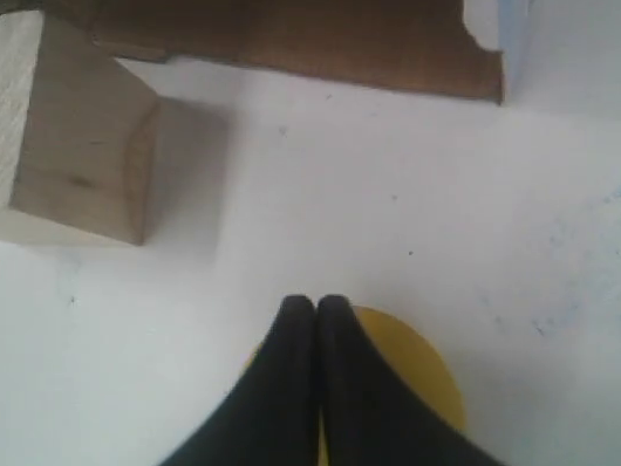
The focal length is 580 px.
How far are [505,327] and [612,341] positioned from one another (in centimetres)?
2.8

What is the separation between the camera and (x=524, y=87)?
0.606 feet

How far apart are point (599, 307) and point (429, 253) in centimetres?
4.9

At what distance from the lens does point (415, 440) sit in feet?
0.25

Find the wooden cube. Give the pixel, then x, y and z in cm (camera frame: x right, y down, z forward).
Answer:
[42, 136], at (-7.9, -2.9, 17.1)

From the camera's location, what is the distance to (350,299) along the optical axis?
187 millimetres

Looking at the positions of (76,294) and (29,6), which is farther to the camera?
(29,6)

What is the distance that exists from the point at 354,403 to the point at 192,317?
0.12 metres

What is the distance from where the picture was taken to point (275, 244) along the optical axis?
0.649 ft

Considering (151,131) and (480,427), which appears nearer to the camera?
(480,427)

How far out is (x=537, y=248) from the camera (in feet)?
0.57

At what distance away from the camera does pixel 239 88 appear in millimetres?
214

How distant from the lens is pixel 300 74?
0.21m

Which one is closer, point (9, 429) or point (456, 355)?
point (456, 355)

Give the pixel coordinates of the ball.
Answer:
(417, 370)

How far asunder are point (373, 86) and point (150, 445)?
14.3 centimetres

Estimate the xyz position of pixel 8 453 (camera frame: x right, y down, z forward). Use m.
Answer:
(-0.108, 0.079, 0.211)

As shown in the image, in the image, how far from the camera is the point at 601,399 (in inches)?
6.36

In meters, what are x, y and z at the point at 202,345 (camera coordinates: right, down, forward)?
(-0.037, 0.039, 0.198)
